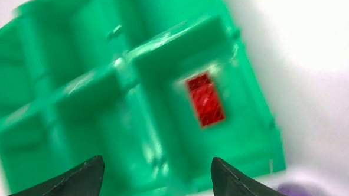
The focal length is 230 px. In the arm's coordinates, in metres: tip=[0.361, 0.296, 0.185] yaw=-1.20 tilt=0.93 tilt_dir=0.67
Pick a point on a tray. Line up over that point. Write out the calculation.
Tray: at (78, 111)
Going straight down, the gripper lands at: (207, 147)
Error right in the image ≈ -0.171 m
Error up in the image ≈ 0.048 m
Image right, in the arm's axes = (cos(yaw), sin(yaw)) = (cos(-1.20), sin(-1.20)) = (0.362, -0.932)
Image up, in the arm's axes = (-sin(yaw), cos(yaw)) = (0.932, 0.362)
Move = error right · image right + error up · image up = -0.171 · (0.362, -0.932) + 0.048 · (0.932, 0.362) = (-0.017, 0.177) m
Target = tip + move = (0.361, 0.296) + (-0.017, 0.177) = (0.344, 0.473) m
Distance to move = √((-0.017)² + 0.177²) = 0.178 m
Lined up already (within 0.02 m)? 0.178 ≥ 0.02, so no
